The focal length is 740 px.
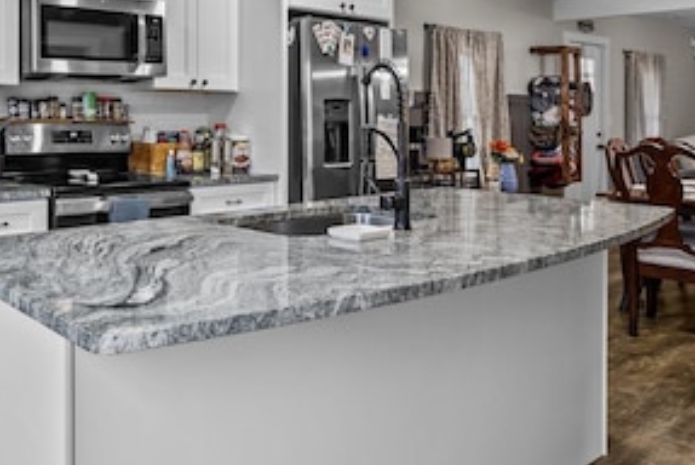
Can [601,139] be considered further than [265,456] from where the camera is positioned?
Yes

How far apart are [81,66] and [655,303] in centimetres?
362

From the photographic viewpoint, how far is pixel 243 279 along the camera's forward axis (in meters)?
1.46

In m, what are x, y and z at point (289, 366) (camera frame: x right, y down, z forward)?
(-0.13, 0.28, 1.60)

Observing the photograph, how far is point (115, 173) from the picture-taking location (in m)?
3.92

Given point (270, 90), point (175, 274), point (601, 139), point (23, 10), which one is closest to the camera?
point (175, 274)

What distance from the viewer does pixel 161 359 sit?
52.7 inches

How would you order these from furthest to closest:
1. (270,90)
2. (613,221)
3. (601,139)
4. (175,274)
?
1. (601,139)
2. (270,90)
3. (613,221)
4. (175,274)

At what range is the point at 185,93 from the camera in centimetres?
436

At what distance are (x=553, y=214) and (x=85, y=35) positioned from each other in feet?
7.39

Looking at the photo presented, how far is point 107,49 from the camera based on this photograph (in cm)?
349

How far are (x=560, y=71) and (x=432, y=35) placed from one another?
79.0 inches

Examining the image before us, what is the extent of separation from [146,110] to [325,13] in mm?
1205

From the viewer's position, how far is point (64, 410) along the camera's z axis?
48.0 inches

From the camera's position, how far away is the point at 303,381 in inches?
64.8

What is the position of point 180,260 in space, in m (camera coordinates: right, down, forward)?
(-0.37, 0.06, 1.62)

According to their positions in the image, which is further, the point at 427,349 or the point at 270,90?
the point at 270,90

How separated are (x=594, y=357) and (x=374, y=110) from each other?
6.88 ft

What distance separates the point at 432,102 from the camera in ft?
20.4

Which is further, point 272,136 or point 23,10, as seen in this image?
point 272,136

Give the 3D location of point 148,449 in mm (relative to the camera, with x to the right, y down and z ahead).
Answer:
(-363, 389, 1345)

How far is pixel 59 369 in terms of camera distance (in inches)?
48.0

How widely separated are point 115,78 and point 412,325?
233cm
